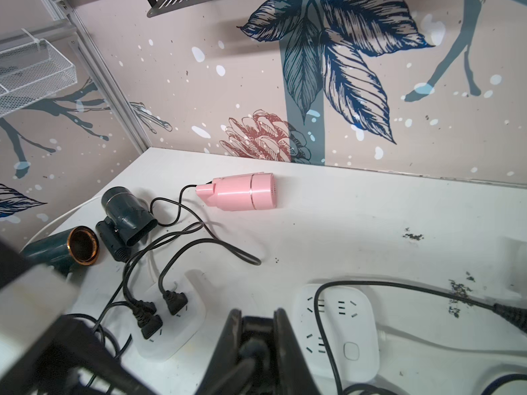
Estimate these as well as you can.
Suppose the pink blow dryer and the white power strip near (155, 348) traded spots. Would the pink blow dryer then be nearer the camera than the white power strip?
Yes
After swapping the white power strip with the pink blow dryer, is the pink blow dryer on the left or right side of the white power strip, as seen by the camera?
Left
For which would a laser rangefinder at the camera measure a shorter light flight time: the white power strip or the pink blow dryer?
The white power strip
Making a two-panel strip of the white power strip and the pink blow dryer arranged as they are in the photo, which panel goes on the left, the pink blow dryer or the white power strip?
The white power strip
If y increases upward from the bottom of the image, is the y of the pink blow dryer minus the y of the white power strip positive or negative?
Positive
